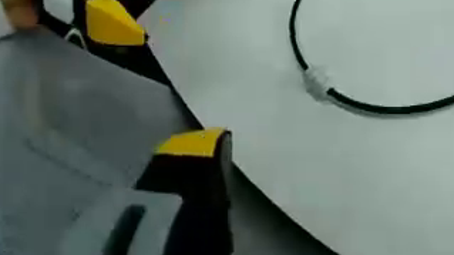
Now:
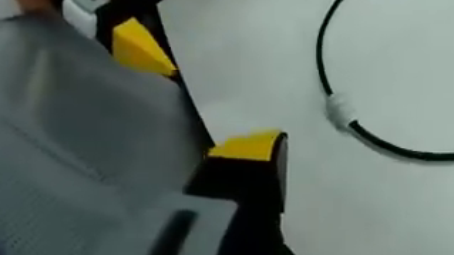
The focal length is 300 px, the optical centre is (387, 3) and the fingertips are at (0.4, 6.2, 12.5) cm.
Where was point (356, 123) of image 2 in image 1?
[333, 90]
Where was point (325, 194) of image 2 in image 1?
[312, 160]
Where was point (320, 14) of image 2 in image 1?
[290, 1]
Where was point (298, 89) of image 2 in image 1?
[276, 69]
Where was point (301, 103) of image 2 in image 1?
[280, 81]
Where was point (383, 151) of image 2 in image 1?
[362, 112]
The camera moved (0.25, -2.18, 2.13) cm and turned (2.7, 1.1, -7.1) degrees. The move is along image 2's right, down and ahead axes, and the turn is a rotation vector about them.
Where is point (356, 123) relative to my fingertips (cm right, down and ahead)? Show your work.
In image 1: (333, 90)
Lens distortion: too large to triangulate
Depth ≈ 24.3 cm
Right of the camera ≈ -2.7 cm
Down from the camera ≈ 10.3 cm
Offset = (right, down, depth) − fingertips = (-2.7, 10.3, 24.3) − (0.4, 6.2, 12.5) = (-3.1, 4.1, 11.8) cm
Is that point where the fingertips would close? no
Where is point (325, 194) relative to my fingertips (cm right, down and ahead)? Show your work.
In image 1: (312, 160)
Lens distortion: too large to triangulate
Depth ≈ 19.7 cm
Right of the camera ≈ -4.9 cm
Down from the camera ≈ 15.0 cm
Offset = (right, down, depth) − fingertips = (-4.9, 15.0, 19.7) − (0.4, 6.2, 12.5) = (-5.3, 8.8, 7.2) cm
Is that point where the fingertips would close? no
